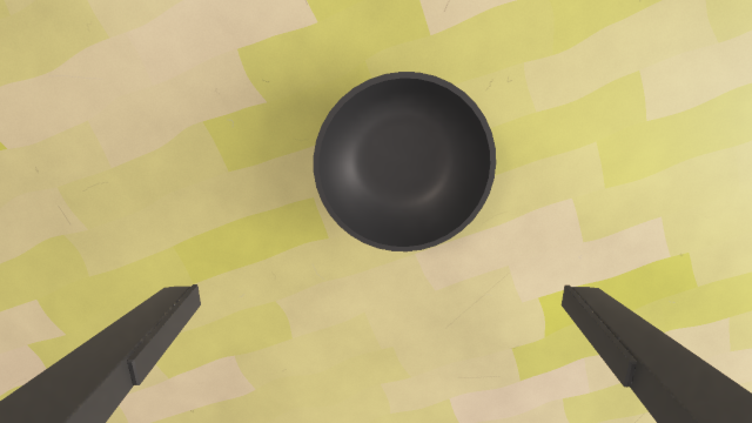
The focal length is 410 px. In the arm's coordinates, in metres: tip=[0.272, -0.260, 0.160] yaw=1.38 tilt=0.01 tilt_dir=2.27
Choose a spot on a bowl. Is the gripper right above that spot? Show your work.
Bowl: pixel (404, 161)
Going straight down, the gripper lands at: (378, 169)
Error right in the picture ≈ 0.015 m
Error up in the picture ≈ 0.004 m
Picture right, in the arm's axes = (cos(yaw), sin(yaw)) = (cos(1.38), sin(1.38)) = (0.190, 0.982)
Picture up, in the arm's axes = (-sin(yaw), cos(yaw)) = (-0.982, 0.190)
Move = error right × picture right + error up × picture up = 0.015 × (0.190, 0.982) + 0.004 × (-0.982, 0.190) = (-0.001, 0.015) m
New position = tip + move = (0.272, -0.260) + (-0.001, 0.015) = (0.271, -0.245) m
Distance to move = √((-0.001)² + 0.015²) = 0.015 m
Lined up (within 0.02 m)? 0.015 < 0.02, so yes
